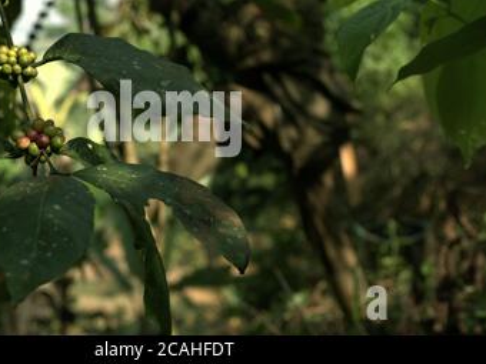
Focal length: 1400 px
<question>How far into the scene is the cluster of coffee cherries at (x=39, y=142), counting from the camera? [meters]</question>
<answer>1.33</answer>
<question>How far into the scene is the point at (x=355, y=56), counting from the camera? [meters]</question>
<answer>1.55</answer>
<question>How far into the scene is the point at (x=455, y=133), counting from the camera? [meters]</question>
<answer>1.71</answer>
<question>How far into the scene is the point at (x=226, y=227), counting from the camera? [meters]</question>
<answer>1.25</answer>
<question>How far into the scene is the point at (x=475, y=96), counting from the camera? [meters]</question>
<answer>1.63</answer>
<question>Compute the norm of the vector from the cluster of coffee cherries at (x=39, y=142) to the point at (x=475, y=96). [meters]</question>
<answer>0.57</answer>
<question>How far apart, point to point, are the point at (x=455, y=133) and the point at (x=355, y=56)? [meters]</question>
<answer>0.23</answer>
